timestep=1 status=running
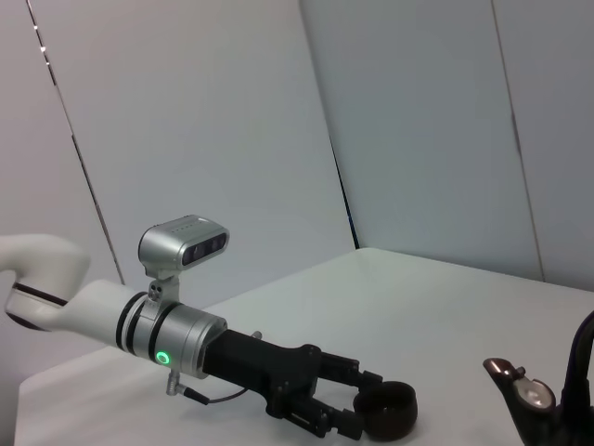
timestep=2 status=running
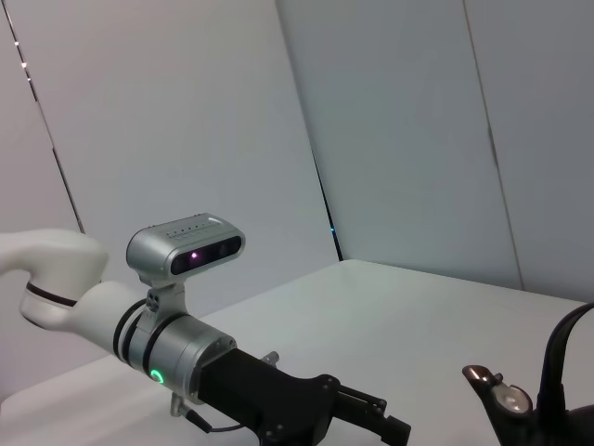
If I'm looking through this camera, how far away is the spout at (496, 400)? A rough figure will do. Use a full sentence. The depth at the spout at (496, 400) is 31 cm.
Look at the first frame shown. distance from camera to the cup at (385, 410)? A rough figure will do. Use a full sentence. Measured from the camera, the cup at (385, 410) is 45 cm away.
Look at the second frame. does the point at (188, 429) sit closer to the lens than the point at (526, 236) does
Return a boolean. True
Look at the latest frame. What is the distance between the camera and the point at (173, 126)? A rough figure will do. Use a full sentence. In camera coordinates, the point at (173, 126) has a depth of 89 cm.
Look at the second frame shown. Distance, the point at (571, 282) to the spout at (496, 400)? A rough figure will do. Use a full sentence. Measured point to point, the point at (571, 282) and the spout at (496, 400) are 38 cm apart.
